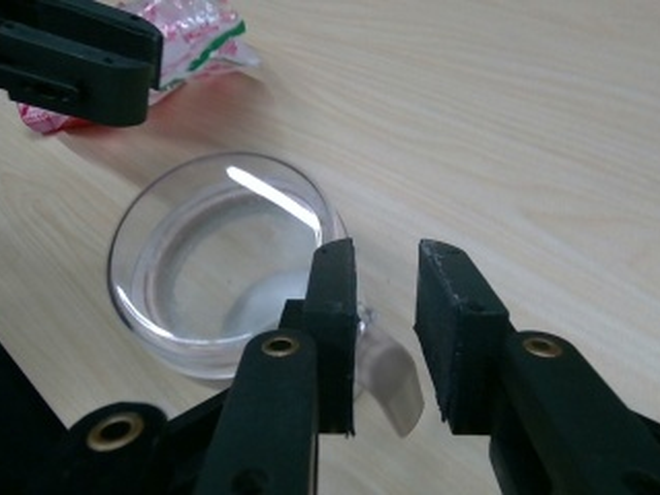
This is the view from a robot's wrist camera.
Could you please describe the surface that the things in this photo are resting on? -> They are resting on a pale surface with a wood-grain pattern.
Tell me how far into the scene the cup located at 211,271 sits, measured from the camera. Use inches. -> 10.6 inches.
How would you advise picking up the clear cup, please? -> Gently grip it by its handle.
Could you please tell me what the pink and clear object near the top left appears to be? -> A crinkled plastic package
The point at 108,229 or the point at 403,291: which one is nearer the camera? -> The point at 403,291.
